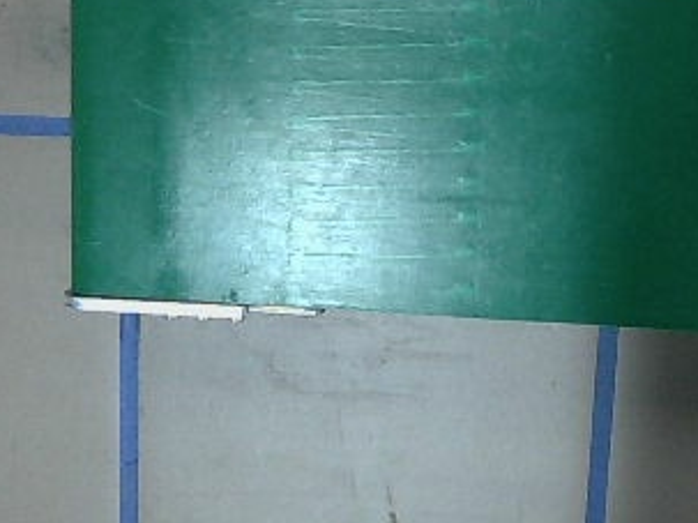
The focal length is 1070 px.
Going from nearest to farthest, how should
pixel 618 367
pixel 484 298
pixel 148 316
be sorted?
pixel 484 298
pixel 618 367
pixel 148 316

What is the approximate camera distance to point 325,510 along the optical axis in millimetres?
565

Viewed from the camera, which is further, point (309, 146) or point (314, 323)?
point (314, 323)

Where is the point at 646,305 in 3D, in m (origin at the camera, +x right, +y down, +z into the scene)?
(0.123, 0.019, 0.435)

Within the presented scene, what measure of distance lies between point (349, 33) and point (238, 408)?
0.709ft

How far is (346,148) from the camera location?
44.9 cm

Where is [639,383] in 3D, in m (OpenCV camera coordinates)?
(0.143, 0.061, 0.519)

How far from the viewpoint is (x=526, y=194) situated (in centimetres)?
43.7

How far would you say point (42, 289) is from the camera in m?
0.57

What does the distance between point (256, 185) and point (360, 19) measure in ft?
0.27

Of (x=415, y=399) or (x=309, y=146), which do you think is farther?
(x=415, y=399)

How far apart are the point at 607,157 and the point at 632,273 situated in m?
0.05

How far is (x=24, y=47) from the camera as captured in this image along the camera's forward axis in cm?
54.8

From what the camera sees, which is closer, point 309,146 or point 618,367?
point 309,146

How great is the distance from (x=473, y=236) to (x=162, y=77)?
0.15 metres

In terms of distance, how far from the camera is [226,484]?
0.57 meters

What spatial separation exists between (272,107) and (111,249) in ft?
0.31

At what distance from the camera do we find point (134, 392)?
57.2 cm

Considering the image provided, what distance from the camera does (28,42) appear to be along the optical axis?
1.794ft

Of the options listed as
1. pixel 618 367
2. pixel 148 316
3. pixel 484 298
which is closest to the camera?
pixel 484 298

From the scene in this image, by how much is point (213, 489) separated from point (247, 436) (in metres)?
0.04

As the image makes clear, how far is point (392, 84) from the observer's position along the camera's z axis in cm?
44.0

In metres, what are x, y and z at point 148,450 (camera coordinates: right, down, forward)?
(-0.101, 0.096, 0.577)
